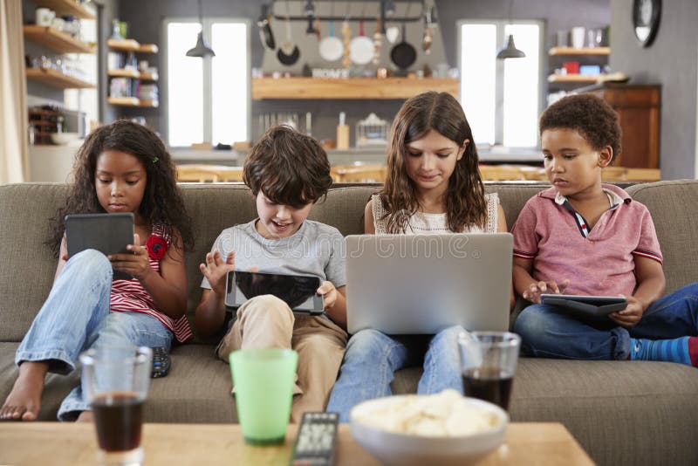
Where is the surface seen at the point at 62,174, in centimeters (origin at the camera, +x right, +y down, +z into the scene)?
(-213, -43, 523)

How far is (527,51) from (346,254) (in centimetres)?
760

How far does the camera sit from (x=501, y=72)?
8367mm

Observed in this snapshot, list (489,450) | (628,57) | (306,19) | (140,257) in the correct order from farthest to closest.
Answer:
(306,19) → (628,57) → (140,257) → (489,450)

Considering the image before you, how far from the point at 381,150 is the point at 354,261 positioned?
546 cm

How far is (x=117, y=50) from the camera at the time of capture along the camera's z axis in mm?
8062

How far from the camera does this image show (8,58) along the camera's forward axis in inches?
187

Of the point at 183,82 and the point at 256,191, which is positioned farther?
the point at 183,82

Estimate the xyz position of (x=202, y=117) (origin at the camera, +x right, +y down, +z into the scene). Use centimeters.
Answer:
(-175, -139, 844)

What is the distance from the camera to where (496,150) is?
7.11 meters

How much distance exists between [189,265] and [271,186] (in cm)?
40

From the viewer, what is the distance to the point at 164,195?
1862mm

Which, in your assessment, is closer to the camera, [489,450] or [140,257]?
[489,450]

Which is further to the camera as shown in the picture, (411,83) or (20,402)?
(411,83)

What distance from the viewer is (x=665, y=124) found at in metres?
5.59

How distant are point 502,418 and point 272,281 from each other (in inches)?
32.9

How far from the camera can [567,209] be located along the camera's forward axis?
1883 mm

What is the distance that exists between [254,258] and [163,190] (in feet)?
1.10

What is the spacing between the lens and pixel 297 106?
27.1ft

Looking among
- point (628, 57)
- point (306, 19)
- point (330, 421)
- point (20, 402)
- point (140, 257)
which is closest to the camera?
point (330, 421)

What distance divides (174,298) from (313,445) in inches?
38.3

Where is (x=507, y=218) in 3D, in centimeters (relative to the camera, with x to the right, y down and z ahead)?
(45, -4, 200)

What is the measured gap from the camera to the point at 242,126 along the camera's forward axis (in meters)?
8.44
